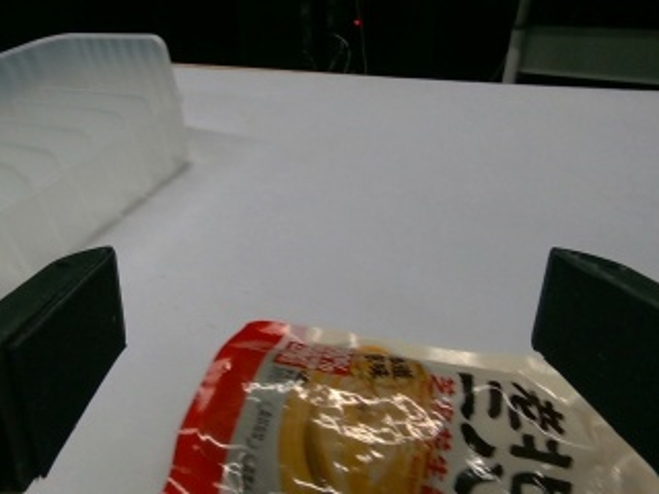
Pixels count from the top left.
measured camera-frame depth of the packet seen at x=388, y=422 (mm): 152
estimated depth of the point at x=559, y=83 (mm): 1449
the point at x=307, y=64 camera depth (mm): 1648
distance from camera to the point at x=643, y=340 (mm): 75
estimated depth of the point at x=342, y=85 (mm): 446
